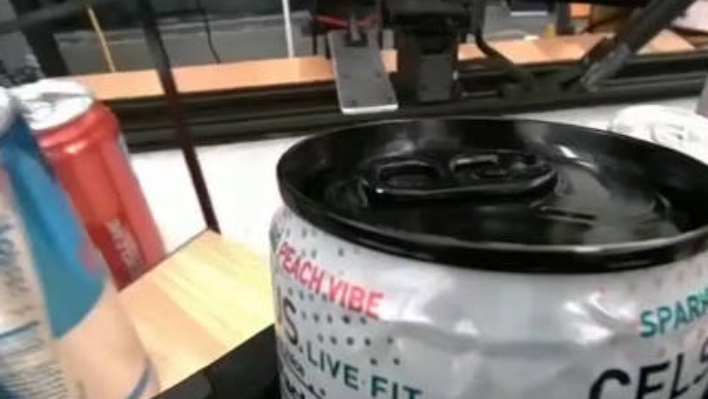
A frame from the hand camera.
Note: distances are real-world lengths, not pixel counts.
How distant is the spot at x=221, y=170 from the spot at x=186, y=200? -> Around 4.3 cm
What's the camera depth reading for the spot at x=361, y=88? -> Around 51.1 cm
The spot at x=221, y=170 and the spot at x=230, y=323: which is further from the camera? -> The spot at x=221, y=170
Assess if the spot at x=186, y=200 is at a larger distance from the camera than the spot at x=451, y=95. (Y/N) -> N
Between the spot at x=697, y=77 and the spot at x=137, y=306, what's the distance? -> Around 54.5 cm
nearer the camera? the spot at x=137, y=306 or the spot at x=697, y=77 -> The spot at x=137, y=306
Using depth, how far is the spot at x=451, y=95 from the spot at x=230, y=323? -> Around 30.8 cm
